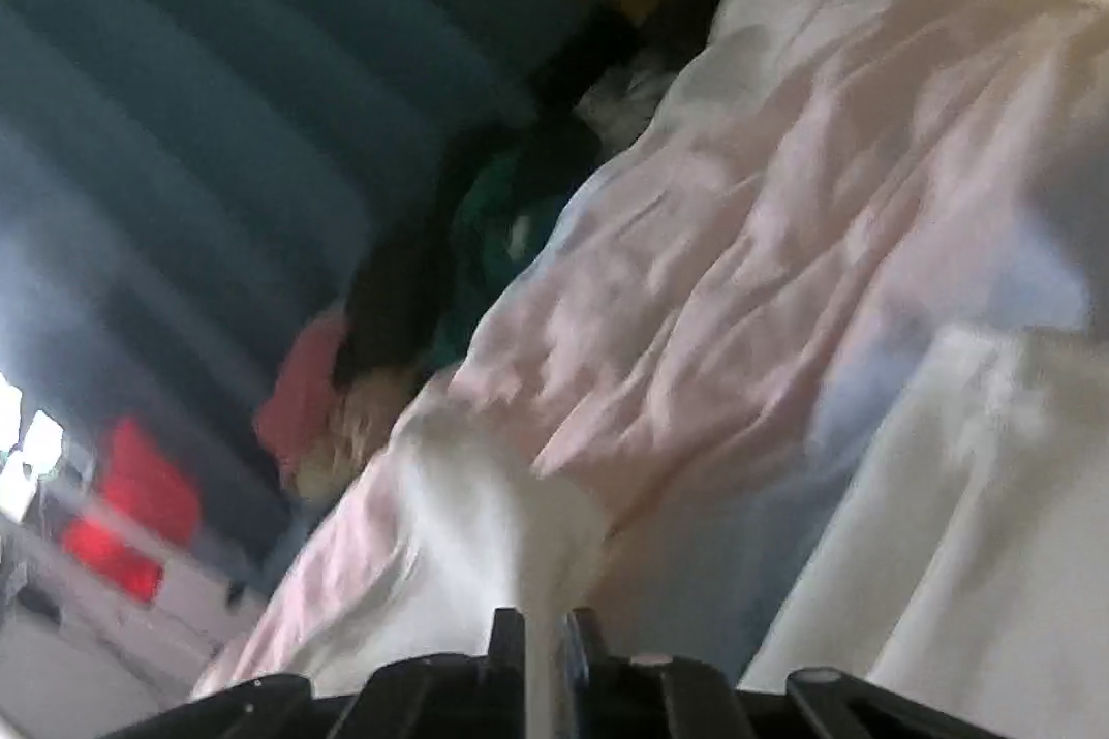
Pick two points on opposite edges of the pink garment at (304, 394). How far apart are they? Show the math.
Physical span: about 28.5 cm
Edges: (273, 455), (344, 319)
Span in pixels = sqrt((344 - 273)^2 + (455 - 319)^2) = 153 px
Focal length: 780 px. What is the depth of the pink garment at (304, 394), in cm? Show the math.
Distance from the camera = focal length * physical span / span in pixels = 780 * 28.5 / 153 = 145.3 cm
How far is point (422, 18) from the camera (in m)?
1.353
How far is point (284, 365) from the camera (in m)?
1.441
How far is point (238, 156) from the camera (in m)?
1.353
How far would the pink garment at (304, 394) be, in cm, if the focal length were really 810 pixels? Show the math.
Distance from the camera = focal length * physical span / span in pixels = 810 * 28.5 / 153 = 150.9 cm
